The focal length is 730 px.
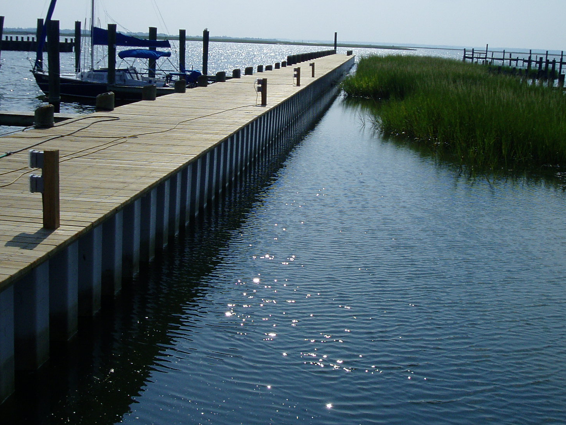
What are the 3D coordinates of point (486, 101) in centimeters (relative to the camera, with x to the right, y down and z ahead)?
(568, -310, 2047)

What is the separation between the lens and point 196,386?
251 inches

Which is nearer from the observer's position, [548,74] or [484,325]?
[484,325]

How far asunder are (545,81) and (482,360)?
121 feet

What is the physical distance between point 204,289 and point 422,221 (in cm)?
486

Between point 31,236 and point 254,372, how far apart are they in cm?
234

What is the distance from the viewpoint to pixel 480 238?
1137 cm

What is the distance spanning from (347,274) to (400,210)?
3.93 m

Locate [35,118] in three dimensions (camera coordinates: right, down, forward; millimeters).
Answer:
(-4252, -1611, 12232)

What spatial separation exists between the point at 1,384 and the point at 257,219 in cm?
697

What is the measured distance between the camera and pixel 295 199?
13.7m

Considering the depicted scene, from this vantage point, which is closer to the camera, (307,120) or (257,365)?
(257,365)

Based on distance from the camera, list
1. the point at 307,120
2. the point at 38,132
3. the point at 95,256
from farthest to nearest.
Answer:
the point at 307,120 > the point at 38,132 > the point at 95,256

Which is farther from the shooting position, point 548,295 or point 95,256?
point 548,295

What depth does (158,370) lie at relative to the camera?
22.0 ft

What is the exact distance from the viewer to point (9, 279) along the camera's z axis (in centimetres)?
525

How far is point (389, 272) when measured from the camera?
377 inches

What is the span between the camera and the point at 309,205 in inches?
519

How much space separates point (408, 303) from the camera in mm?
8549

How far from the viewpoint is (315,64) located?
152 feet

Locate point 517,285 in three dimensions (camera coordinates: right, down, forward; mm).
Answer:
(2958, 923, 9362)

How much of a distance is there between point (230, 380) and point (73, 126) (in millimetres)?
7945

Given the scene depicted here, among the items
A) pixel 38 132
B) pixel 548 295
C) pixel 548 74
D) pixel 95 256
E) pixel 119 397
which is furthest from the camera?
pixel 548 74
